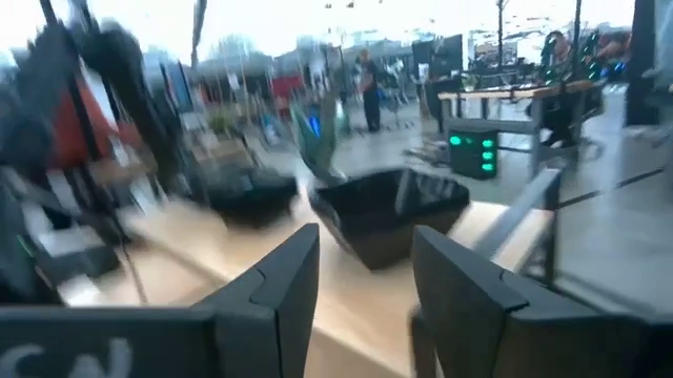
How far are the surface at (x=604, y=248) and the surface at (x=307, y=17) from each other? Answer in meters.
3.21 m.
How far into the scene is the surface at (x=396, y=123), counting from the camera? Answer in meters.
4.14 m.
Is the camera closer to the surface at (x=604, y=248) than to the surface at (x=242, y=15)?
Yes.
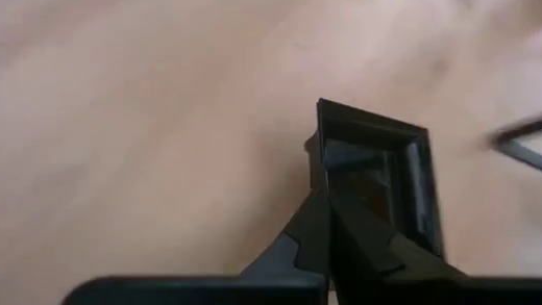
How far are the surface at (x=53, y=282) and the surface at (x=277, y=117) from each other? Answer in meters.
0.10 m.
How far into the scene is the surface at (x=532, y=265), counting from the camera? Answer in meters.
0.20 m.
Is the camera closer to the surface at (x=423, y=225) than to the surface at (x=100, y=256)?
No.
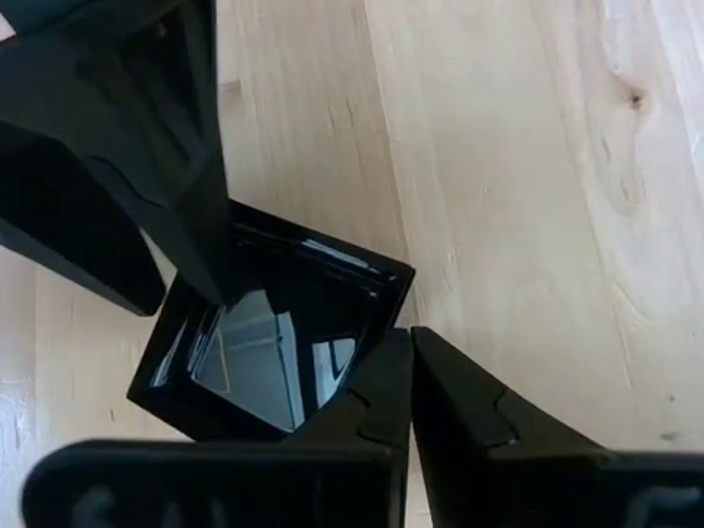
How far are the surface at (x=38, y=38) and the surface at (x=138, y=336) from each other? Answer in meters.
0.11 m.
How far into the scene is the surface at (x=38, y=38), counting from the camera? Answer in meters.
0.07 m.
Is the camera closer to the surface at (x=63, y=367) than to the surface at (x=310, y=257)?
No.
